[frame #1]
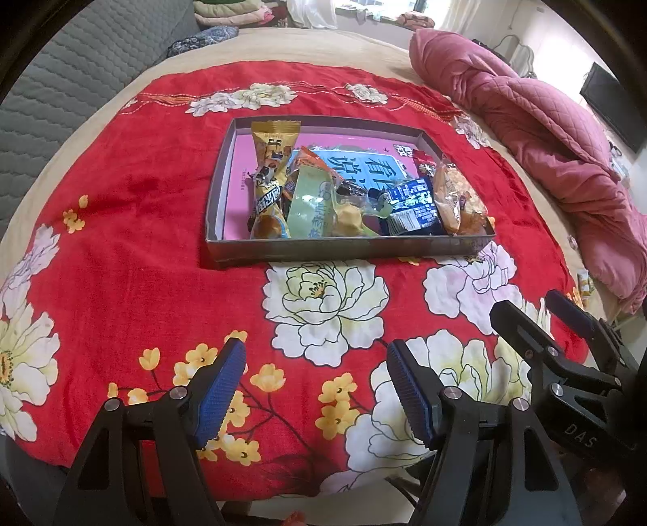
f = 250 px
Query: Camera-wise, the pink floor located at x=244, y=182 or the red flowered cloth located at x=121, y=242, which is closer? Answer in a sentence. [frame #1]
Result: Comparing the pink floor located at x=244, y=182 and the red flowered cloth located at x=121, y=242, the smaller distance from the camera belongs to the red flowered cloth.
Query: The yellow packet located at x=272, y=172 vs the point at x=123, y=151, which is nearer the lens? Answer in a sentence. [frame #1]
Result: From the camera's viewpoint, the closer of the yellow packet located at x=272, y=172 and the point at x=123, y=151 is the yellow packet located at x=272, y=172.
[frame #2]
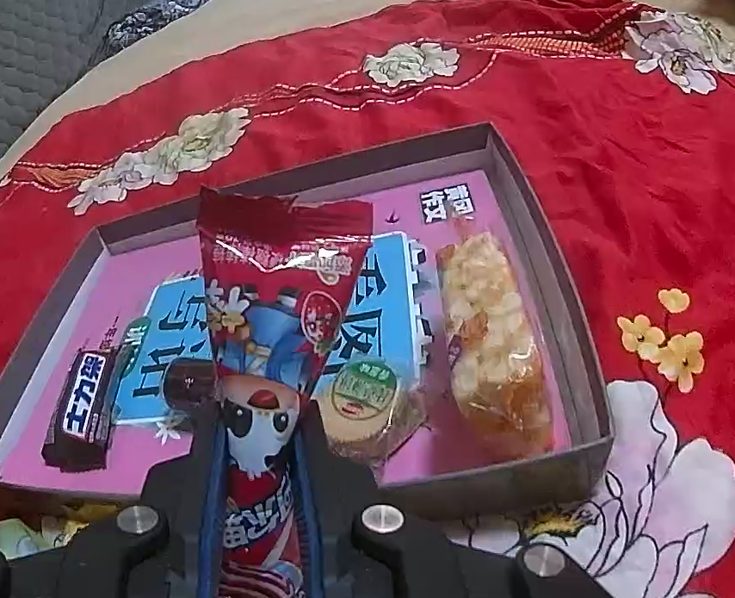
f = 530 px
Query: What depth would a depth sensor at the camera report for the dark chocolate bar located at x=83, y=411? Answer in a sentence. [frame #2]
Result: Seen from the camera, the dark chocolate bar located at x=83, y=411 lies at a depth of 0.239 m.
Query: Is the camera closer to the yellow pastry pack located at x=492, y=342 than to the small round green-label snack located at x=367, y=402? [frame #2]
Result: Yes.
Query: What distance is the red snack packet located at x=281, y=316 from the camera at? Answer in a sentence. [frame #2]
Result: The range from the camera to the red snack packet located at x=281, y=316 is 0.109 m.
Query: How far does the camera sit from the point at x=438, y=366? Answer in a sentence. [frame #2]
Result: The distance between the lens and the point at x=438, y=366 is 0.232 m.
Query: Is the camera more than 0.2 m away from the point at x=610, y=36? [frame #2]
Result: Yes.
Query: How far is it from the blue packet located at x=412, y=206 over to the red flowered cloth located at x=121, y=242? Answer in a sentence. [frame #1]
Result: In the real scene, the blue packet located at x=412, y=206 and the red flowered cloth located at x=121, y=242 are separated by 0.291 m, point to point.
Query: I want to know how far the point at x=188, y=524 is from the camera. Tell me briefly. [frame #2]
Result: The depth of the point at x=188, y=524 is 0.078 m.
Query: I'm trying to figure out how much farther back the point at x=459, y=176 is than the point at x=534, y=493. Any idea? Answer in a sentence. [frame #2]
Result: Taking the point at x=534, y=493 as the reference, the point at x=459, y=176 is farther away by 0.161 m.
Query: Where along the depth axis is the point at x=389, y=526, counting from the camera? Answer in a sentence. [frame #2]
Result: The camera is separated from the point at x=389, y=526 by 0.080 m.
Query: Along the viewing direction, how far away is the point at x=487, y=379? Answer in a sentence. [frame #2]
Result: Seen from the camera, the point at x=487, y=379 lies at a depth of 0.164 m.
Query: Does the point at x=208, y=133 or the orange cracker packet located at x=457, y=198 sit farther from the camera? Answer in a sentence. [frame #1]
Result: Of the point at x=208, y=133 and the orange cracker packet located at x=457, y=198, the one farther from the camera is the point at x=208, y=133.
